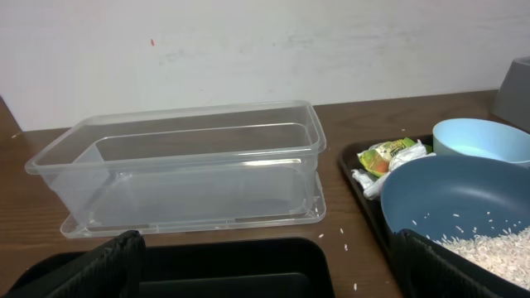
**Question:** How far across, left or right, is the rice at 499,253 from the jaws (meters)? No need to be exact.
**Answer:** Right by 0.22m.

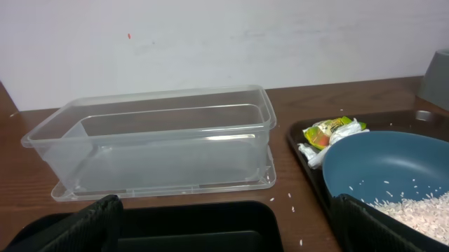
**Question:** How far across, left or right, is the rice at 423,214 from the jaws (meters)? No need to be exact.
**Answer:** Right by 0.22m.

